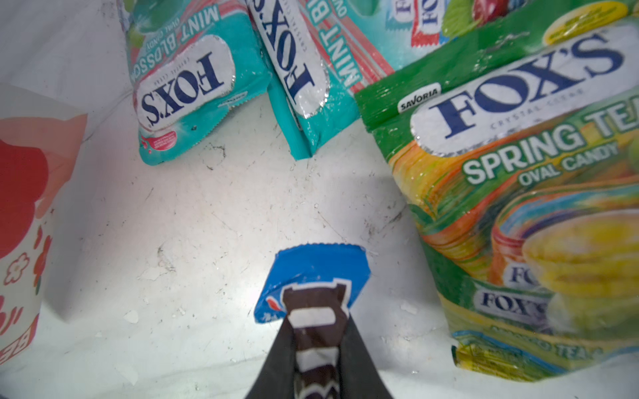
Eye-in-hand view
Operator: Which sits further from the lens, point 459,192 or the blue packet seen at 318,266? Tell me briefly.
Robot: Point 459,192 is the more distant one.
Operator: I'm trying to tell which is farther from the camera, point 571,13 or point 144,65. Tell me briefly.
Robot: It's point 144,65.
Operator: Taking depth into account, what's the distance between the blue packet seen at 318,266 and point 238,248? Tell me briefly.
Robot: 106 mm
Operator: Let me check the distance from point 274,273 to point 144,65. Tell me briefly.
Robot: It's about 178 mm.
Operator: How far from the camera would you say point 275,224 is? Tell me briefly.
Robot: The camera is 165 mm from point 275,224.
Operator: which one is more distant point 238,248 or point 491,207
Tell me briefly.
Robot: It's point 238,248.
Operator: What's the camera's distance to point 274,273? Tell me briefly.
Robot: About 89 mm from the camera.
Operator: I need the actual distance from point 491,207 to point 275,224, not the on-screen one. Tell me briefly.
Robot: It's about 128 mm.
